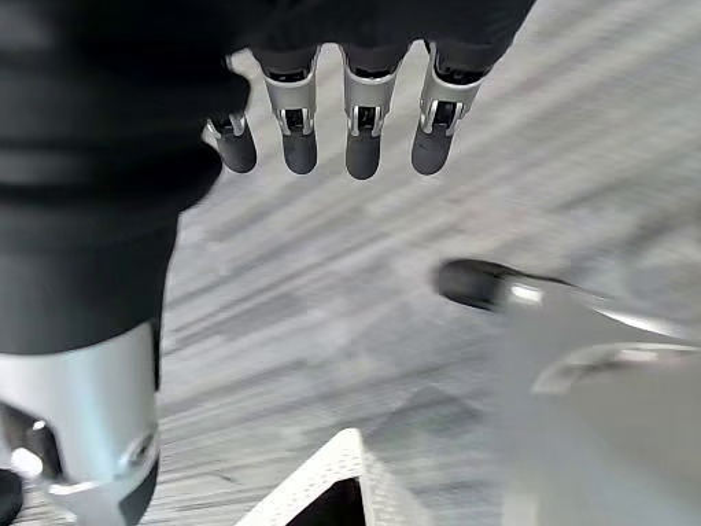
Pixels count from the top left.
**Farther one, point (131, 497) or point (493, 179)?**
Point (493, 179)

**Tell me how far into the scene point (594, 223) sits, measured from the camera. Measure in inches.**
22.2in

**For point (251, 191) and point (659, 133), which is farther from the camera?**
Point (251, 191)

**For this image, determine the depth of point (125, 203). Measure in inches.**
2.0in

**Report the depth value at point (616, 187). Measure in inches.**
21.7in

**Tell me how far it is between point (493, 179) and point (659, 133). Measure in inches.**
7.4in

